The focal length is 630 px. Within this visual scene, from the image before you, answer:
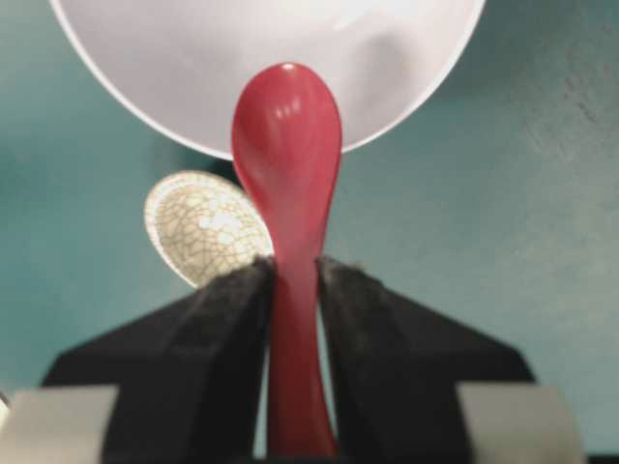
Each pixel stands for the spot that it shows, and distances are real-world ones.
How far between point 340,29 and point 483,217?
129mm

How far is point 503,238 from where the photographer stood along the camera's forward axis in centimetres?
34.1

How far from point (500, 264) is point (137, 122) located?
214mm

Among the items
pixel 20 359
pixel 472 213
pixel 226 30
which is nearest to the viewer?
pixel 226 30

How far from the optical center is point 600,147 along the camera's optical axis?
303 millimetres

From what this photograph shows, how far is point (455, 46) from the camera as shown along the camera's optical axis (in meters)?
0.226

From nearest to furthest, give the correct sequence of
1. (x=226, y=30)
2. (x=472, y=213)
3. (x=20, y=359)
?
1. (x=226, y=30)
2. (x=472, y=213)
3. (x=20, y=359)

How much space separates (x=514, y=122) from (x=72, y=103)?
0.229 metres

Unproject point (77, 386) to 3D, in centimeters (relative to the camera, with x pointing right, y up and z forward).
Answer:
(-2.8, -1.7, 7.6)

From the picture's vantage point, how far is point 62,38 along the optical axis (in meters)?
0.316

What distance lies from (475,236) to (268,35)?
0.154 meters

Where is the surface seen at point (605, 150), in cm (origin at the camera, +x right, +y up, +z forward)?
(14.5, 4.4, 30.4)

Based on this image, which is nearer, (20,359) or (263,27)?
(263,27)

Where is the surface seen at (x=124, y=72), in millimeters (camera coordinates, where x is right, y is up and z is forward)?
(-74, 69, 255)

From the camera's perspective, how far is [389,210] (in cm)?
34.4

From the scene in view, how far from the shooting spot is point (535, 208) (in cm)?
32.8

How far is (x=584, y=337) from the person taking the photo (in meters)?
0.370

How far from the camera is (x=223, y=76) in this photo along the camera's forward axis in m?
0.276

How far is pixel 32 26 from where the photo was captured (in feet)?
1.033

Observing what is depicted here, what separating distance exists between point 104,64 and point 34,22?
0.093 metres

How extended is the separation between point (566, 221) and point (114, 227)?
258 millimetres

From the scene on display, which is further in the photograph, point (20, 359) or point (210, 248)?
point (20, 359)
